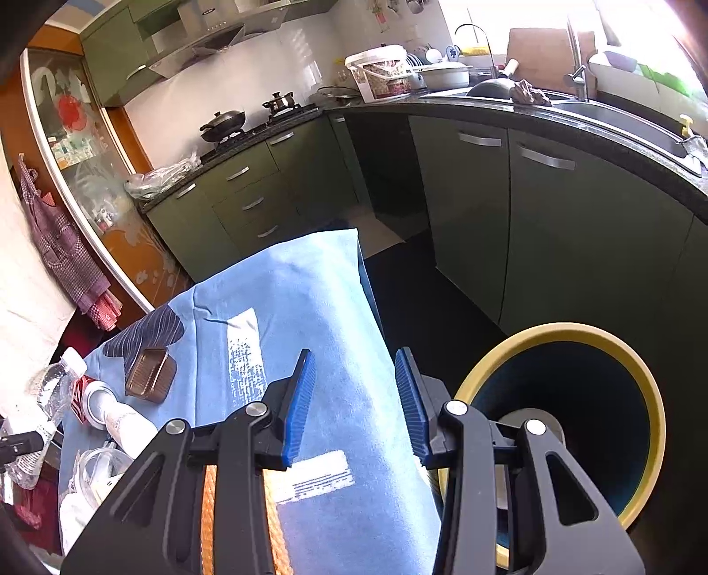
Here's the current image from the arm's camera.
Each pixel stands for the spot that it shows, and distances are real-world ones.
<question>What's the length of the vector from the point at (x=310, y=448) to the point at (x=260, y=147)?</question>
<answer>That's roughly 161.5 cm.</answer>
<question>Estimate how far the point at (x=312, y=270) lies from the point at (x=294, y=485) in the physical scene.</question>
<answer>It comes to 21.9 cm.</answer>
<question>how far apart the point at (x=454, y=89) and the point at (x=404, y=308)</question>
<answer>Somewhere around 92.9 cm.</answer>
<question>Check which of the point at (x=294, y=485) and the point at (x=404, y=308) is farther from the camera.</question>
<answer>That would be the point at (x=404, y=308).</answer>
